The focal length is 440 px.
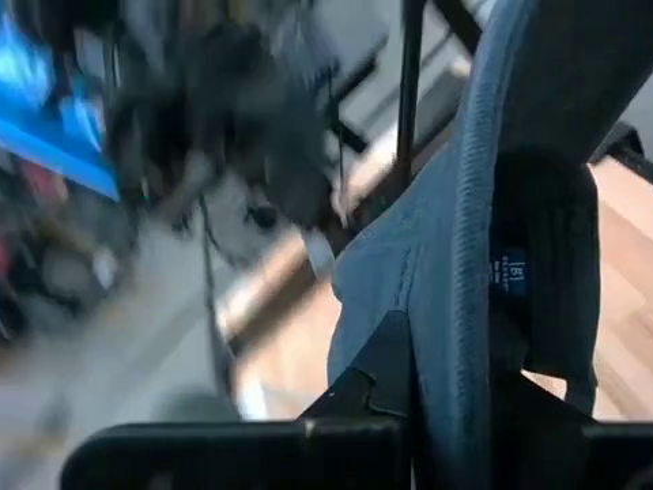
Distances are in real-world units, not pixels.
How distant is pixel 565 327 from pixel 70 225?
457.7 cm

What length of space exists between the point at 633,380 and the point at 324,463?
47.3 cm

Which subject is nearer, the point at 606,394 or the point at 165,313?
the point at 606,394

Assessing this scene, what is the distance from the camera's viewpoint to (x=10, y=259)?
3.986 meters

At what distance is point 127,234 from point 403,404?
15.286 ft

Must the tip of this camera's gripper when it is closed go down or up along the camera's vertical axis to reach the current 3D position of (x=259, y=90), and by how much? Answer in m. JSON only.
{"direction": "up", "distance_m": 0.117}

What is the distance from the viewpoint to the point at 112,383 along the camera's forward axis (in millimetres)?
3655

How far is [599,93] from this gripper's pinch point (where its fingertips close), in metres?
0.089

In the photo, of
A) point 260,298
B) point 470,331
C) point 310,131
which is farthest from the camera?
point 260,298

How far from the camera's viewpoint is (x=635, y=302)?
1.361ft

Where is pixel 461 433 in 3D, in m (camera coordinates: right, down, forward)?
(0.019, 0.027, 0.060)

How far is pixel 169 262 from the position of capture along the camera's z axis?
12.988ft

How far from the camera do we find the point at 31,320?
4265 mm

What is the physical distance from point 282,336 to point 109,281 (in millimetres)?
4099

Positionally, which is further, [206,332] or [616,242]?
[206,332]

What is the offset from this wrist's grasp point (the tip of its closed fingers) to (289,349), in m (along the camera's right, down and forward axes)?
(-0.086, 0.167, 0.693)

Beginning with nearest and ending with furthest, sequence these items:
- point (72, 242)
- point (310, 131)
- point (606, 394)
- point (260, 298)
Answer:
point (310, 131) → point (606, 394) → point (260, 298) → point (72, 242)

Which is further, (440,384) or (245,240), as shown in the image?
(245,240)

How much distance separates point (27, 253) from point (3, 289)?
379mm

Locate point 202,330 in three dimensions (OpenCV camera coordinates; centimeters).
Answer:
(-81.0, 56.1, 298.6)

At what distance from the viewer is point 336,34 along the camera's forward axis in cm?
109.3

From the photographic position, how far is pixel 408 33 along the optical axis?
1.917ft

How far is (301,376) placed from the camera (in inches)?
29.28

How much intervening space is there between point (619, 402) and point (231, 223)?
1986mm

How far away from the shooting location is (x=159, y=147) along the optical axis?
0.287 meters

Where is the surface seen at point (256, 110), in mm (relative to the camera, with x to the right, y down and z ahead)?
(-44, -85, 286)

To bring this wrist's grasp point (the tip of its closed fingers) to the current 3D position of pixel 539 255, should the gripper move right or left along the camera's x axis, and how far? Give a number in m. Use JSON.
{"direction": "right", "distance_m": 0.050}
